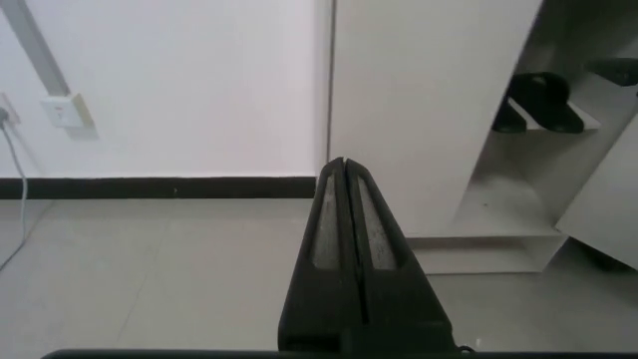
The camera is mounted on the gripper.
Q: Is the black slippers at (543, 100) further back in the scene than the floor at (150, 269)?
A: no
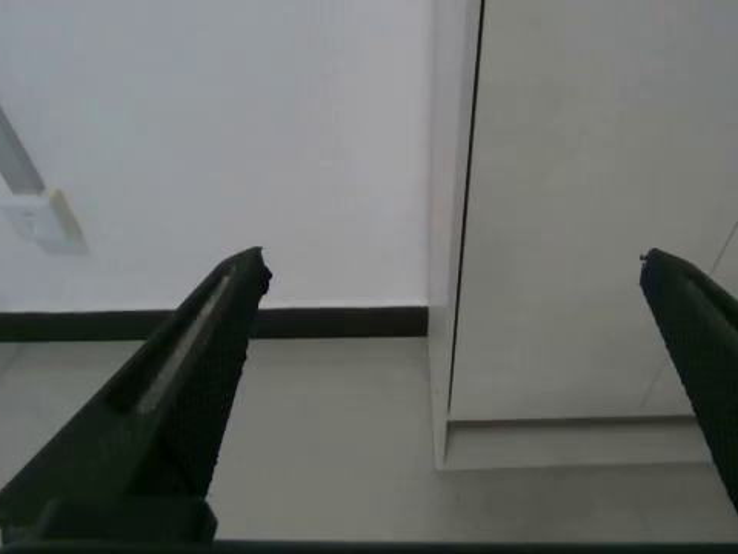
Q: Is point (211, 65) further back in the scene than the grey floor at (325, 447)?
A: no
